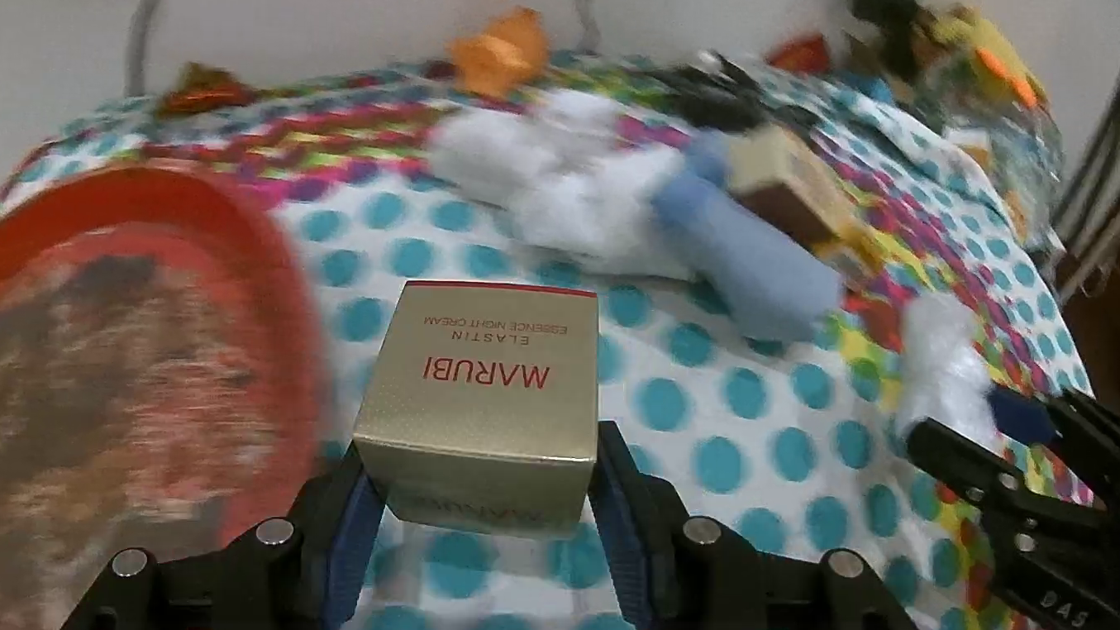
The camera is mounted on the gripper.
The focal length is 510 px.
1. Do you know how wide the cream box is? (in centimeters) Just the number.
4.6
2. distance camera the cream box
(in centimeters) Just the number.
9.7
